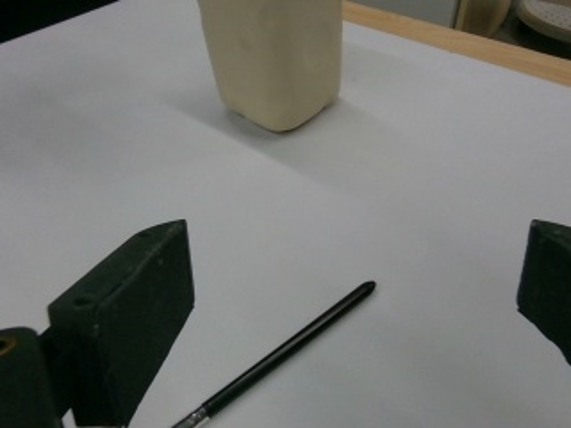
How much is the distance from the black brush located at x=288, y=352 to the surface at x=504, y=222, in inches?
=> I'd say 5.9 in.
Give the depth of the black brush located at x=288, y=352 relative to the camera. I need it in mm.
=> 185 mm, roughly.
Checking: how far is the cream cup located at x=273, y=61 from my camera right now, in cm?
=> About 24.8 cm.
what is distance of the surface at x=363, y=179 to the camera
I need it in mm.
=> Looks like 261 mm.
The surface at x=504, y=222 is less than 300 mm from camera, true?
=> Yes.
